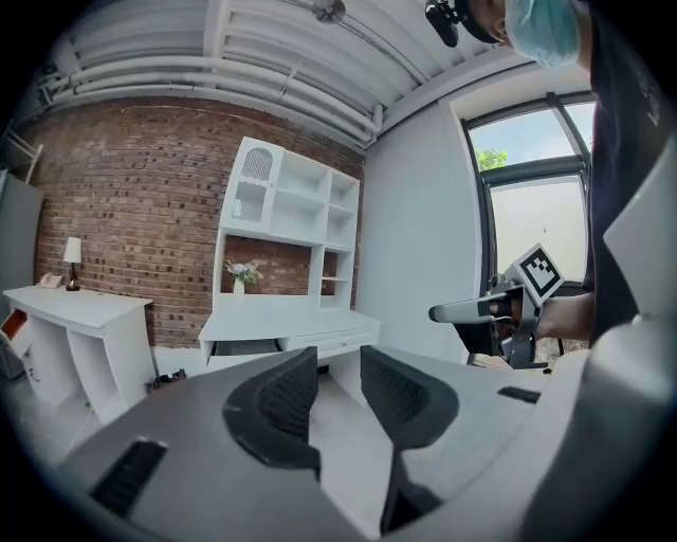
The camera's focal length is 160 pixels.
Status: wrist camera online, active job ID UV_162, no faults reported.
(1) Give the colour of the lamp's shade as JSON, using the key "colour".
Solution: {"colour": "white"}
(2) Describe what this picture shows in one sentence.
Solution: A fisheye view over a gripper's dark jaws shows a room with white desks, a tall hutch holding a vase of flowers, a small lamp, and a person in a face mask standing by a window on the right.
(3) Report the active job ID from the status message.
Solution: UV_162
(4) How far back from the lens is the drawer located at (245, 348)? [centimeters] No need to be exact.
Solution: 83 cm.
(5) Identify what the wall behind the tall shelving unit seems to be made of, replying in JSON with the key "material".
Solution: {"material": "brick"}
